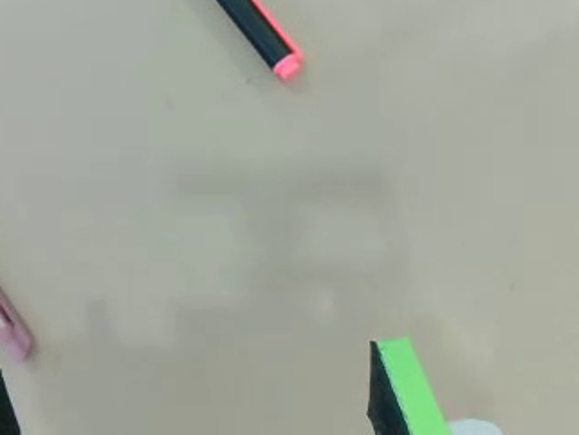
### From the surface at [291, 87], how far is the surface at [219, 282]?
Roughly 8.0 cm

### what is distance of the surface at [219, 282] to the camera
Roughly 24.9 cm

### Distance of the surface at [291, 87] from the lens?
Roughly 25.1 cm

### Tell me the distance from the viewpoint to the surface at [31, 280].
Roughly 24.8 cm

